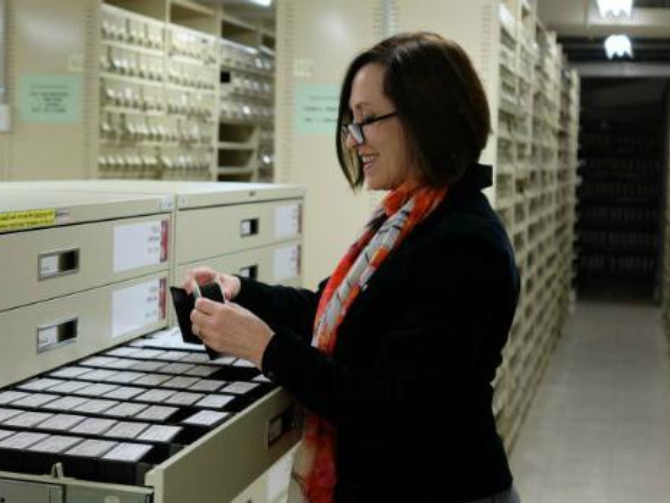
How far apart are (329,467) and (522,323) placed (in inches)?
195

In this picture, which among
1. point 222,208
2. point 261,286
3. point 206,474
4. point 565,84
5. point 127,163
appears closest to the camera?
point 206,474

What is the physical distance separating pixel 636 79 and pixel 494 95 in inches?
511

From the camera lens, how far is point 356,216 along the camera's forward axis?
5.15 metres

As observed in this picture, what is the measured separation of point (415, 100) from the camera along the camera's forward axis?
188cm

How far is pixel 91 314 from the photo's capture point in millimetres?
2339

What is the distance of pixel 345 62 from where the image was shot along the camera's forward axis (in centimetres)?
511

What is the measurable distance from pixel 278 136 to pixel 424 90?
339 cm

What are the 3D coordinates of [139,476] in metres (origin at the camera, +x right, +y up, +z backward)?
(-0.29, -0.33, -1.50)

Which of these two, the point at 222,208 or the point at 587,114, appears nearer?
the point at 222,208

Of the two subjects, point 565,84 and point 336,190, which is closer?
point 336,190

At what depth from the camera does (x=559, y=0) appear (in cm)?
975

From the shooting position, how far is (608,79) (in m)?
17.1

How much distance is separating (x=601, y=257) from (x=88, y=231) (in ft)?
50.4

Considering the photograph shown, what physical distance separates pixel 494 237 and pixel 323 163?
340 cm

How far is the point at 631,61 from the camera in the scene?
15.3 m

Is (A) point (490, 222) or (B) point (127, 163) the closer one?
(A) point (490, 222)

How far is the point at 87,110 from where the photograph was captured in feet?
20.2

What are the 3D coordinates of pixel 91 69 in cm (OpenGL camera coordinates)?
(-145, 108, -612)

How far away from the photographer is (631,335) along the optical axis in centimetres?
1155

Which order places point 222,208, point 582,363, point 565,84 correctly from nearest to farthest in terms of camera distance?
point 222,208 < point 582,363 < point 565,84

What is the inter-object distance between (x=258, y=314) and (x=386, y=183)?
480 millimetres

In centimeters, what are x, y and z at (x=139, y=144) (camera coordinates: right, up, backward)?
(-133, 72, -694)
